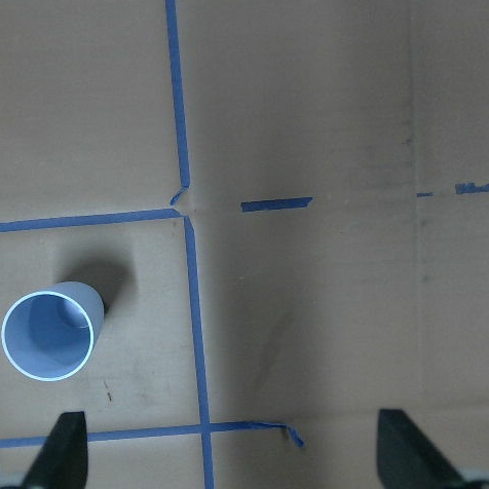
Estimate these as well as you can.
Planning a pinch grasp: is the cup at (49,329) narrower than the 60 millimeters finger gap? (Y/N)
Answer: N
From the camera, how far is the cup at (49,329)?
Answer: The camera is 19.1 inches from the cup at (49,329).
